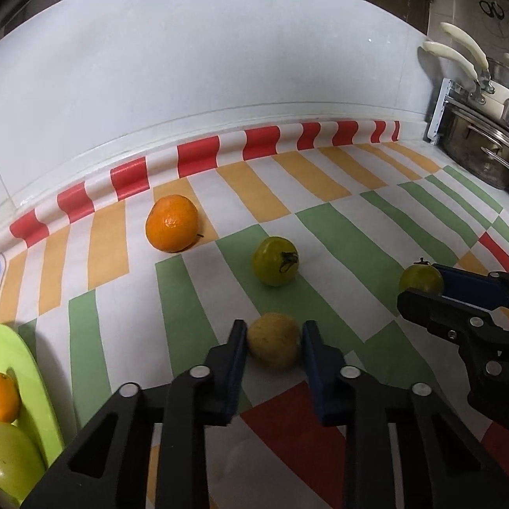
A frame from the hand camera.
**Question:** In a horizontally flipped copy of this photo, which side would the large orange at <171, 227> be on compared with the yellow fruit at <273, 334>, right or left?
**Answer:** Right.

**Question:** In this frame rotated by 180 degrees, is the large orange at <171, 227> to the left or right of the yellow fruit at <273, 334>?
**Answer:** Right.

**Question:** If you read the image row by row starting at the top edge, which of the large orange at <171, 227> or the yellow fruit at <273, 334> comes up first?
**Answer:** The large orange.

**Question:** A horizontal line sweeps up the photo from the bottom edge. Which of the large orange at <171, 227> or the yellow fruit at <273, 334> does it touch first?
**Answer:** The yellow fruit.

